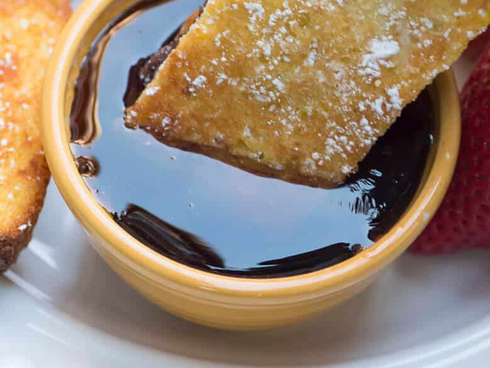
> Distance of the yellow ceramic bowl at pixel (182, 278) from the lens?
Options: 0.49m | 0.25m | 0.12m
0.25m
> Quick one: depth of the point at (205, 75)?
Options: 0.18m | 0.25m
0.25m
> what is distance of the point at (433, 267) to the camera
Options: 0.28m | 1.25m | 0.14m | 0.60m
0.28m
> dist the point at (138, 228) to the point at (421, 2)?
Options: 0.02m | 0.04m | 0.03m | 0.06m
0.06m
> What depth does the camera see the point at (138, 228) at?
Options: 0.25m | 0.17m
0.25m
